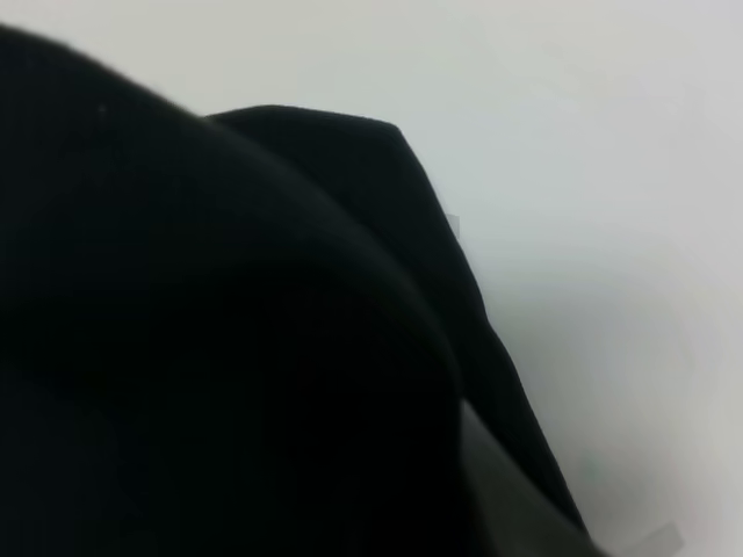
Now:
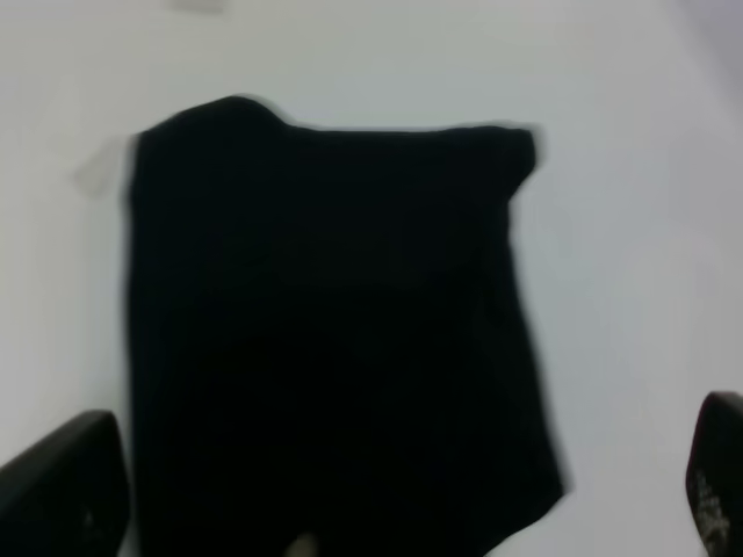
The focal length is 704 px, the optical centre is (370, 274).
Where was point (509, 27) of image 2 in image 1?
out of view
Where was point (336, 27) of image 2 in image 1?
out of view
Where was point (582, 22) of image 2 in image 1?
out of view
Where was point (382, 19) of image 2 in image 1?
out of view
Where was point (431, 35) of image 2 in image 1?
out of view
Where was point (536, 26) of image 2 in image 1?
out of view
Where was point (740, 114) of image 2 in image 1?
out of view
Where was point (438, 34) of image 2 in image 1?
out of view
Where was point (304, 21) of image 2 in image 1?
out of view
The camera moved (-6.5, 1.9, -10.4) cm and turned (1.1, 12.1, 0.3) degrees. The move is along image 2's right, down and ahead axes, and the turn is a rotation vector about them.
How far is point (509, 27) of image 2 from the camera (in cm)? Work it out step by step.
Same point in image 1: out of view, so can't triangulate
Depth by eye ≈ 42.6 cm
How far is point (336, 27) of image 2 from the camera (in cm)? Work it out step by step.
Same point in image 1: out of view, so can't triangulate
Depth by eye ≈ 36.0 cm
